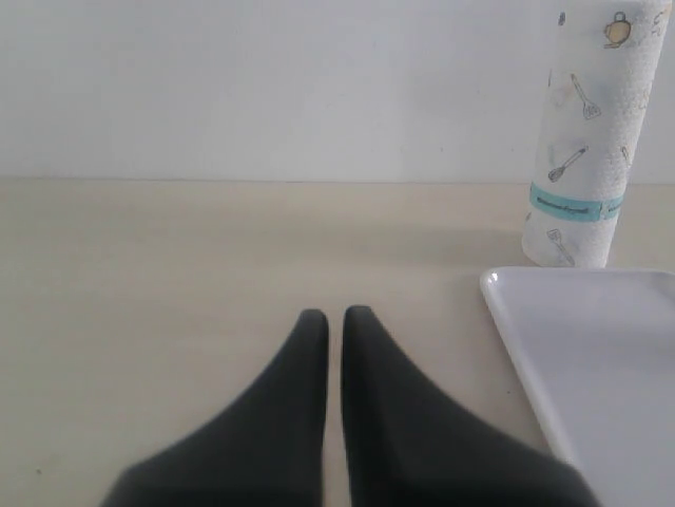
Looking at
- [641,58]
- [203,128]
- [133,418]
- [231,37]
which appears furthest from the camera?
[203,128]

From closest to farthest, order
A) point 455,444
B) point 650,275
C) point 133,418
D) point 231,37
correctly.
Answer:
point 455,444, point 133,418, point 650,275, point 231,37

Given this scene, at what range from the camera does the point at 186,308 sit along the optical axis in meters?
0.456

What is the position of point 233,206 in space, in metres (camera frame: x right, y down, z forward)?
(-0.125, -0.029, 0.638)

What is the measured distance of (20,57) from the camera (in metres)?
0.630

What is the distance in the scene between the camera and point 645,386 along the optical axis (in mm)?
374

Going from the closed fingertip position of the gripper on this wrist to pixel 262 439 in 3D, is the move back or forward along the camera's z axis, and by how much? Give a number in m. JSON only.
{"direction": "back", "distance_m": 0.056}

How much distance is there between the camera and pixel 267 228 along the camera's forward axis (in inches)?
23.16

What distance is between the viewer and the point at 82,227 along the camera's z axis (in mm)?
588

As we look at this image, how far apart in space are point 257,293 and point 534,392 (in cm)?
24.4

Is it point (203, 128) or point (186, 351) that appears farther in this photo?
point (203, 128)

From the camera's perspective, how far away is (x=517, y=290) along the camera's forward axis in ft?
1.563

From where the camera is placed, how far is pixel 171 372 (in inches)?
15.24

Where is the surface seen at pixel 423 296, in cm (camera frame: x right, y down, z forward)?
(8.0, 6.0, 47.2)

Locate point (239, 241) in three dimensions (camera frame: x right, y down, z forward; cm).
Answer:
(-10.4, 1.2, 56.1)

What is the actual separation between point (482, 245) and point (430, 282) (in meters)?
0.095

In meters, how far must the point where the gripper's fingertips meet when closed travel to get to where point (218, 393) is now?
0.276

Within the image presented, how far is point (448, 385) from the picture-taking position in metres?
0.376

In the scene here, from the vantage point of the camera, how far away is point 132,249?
545 mm

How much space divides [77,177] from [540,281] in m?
0.598

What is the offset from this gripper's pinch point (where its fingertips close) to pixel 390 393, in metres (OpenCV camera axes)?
(0.007, -0.007, -0.041)

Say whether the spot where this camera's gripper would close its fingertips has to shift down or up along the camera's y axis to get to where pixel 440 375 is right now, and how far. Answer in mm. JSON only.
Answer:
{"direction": "down", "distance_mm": 75}

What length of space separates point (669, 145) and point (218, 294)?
0.589 m

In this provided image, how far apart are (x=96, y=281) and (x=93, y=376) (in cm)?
13.4

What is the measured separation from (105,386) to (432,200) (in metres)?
0.427

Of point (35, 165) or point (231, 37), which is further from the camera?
point (35, 165)
